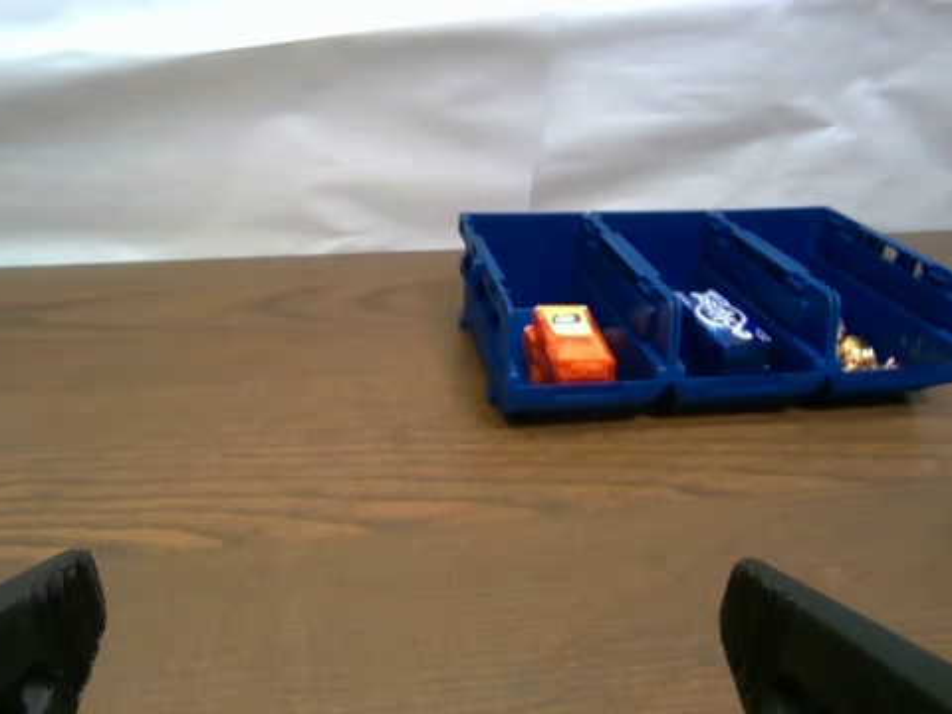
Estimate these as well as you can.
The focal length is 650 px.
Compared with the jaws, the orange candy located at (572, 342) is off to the right.
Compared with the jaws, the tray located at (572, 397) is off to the right.
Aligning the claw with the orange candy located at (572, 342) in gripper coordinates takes 8.8 cm right and 9.4 cm down.
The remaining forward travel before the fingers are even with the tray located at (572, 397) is 26.2 cm.
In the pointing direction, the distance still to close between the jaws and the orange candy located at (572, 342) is 29.4 cm.
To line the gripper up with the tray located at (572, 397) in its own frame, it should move 8.5 cm right and 11.4 cm down.
